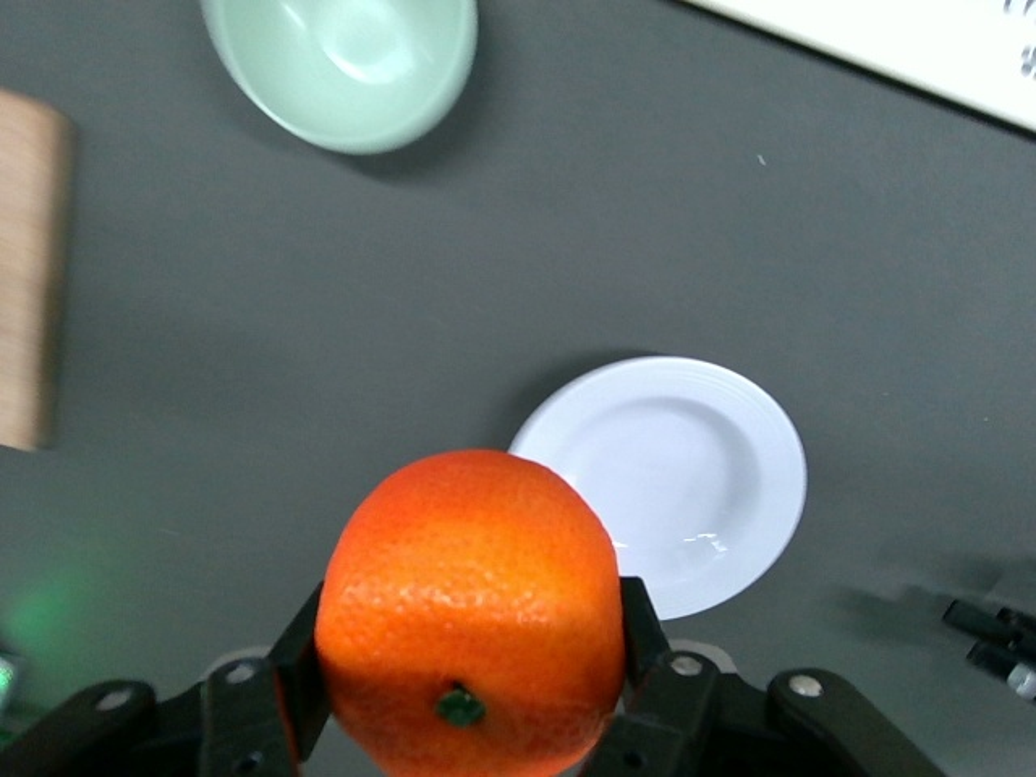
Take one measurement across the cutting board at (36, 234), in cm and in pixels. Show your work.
Physical span ≈ 23.8 cm
Edges: (36, 101), (36, 447)
Span in the image = 447 − 101 = 346 px
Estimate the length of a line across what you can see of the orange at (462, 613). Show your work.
Physical span ≈ 6.1 cm
Edges: (318, 613), (620, 613)
Span in the image = 620 − 318 = 302 px
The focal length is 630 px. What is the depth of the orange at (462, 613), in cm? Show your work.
Depth = focal length × physical span ÷ span in the image = 630 × 6.1 ÷ 302 = 12.7 cm
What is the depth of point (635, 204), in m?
0.412
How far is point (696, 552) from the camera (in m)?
0.499
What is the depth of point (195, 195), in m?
0.404
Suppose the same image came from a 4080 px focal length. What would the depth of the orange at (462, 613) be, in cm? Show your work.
Depth = focal length × physical span ÷ span in the image = 4080 × 6.1 ÷ 302 = 82.4 cm
